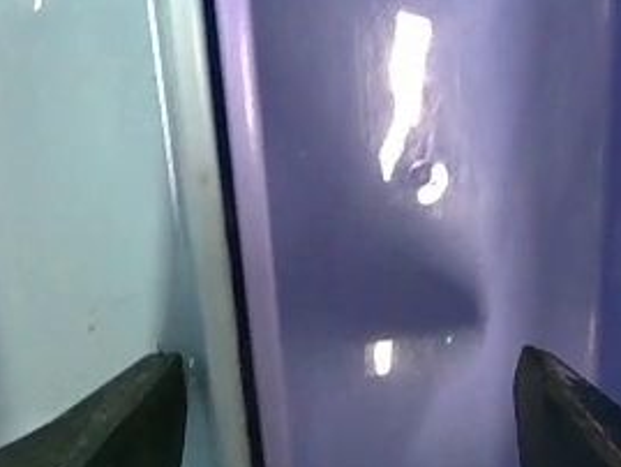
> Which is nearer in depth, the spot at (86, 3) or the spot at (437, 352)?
The spot at (86, 3)
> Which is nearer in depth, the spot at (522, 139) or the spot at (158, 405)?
The spot at (158, 405)
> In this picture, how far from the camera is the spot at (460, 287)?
0.158 m
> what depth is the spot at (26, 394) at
0.148 m
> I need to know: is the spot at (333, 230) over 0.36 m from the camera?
No
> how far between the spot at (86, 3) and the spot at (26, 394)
0.063 m
